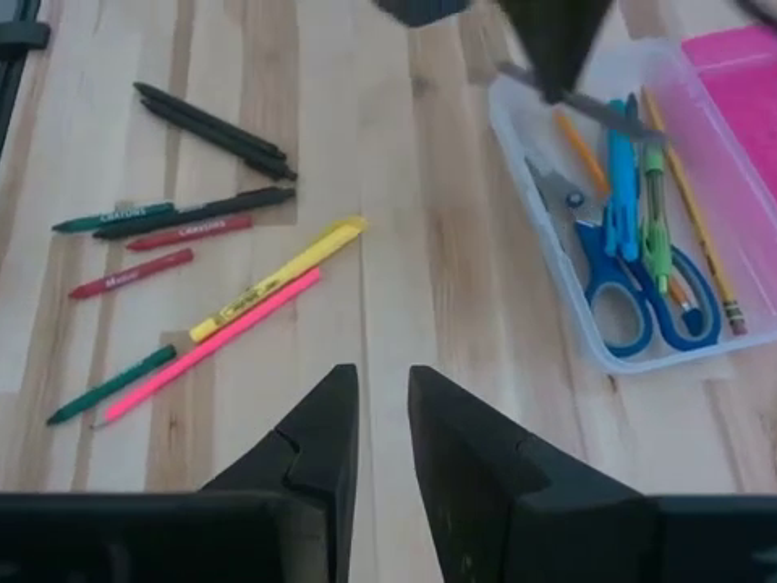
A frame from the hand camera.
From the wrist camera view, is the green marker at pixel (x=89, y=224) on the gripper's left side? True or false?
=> True
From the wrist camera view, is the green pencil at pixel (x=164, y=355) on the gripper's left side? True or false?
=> True
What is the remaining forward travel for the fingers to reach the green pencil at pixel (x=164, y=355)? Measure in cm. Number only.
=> 20.0
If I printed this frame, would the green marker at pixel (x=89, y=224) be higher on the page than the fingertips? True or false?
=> True
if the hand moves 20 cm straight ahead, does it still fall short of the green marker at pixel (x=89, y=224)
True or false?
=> True
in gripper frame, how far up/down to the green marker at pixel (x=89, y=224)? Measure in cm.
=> 2.8 down
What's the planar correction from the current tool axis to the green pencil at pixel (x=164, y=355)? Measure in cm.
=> 11.7 to the left, 9.6 down
